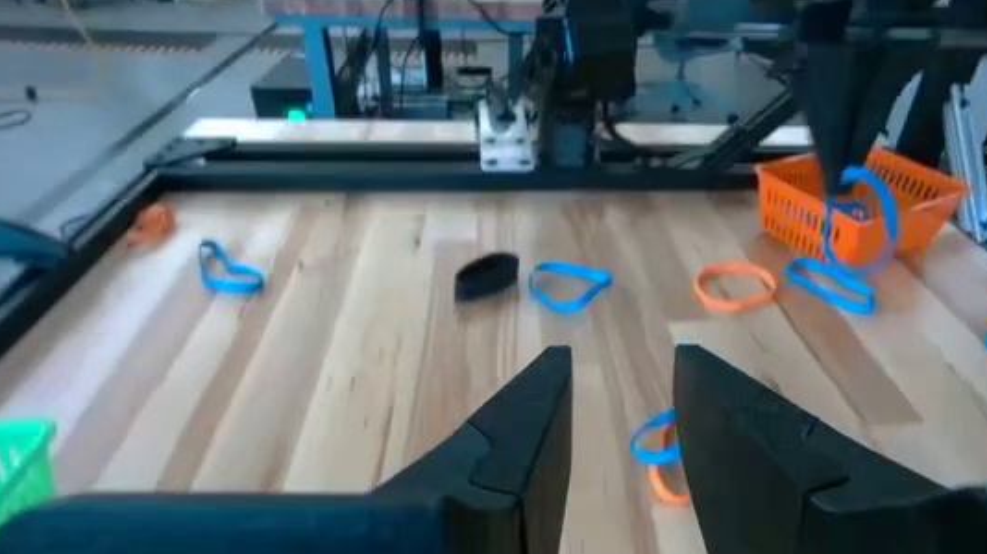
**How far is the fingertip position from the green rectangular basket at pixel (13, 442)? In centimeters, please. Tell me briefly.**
My estimate: 27.5 cm.

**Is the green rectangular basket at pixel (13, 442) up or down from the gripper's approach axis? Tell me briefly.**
Move the gripper down.

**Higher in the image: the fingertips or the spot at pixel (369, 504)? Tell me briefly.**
The fingertips are higher in the image.

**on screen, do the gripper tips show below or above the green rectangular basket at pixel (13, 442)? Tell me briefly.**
The gripper tips appear above the green rectangular basket at pixel (13, 442) in the photo.

